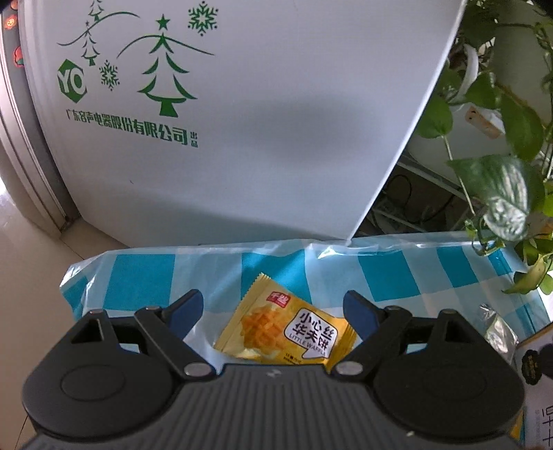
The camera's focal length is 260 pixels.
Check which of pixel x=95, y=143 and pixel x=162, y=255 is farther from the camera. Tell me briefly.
pixel x=95, y=143
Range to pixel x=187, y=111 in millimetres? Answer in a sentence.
Pixel x=187, y=111 sits about 183mm away.
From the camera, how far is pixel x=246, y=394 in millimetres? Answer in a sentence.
It's 51mm away.
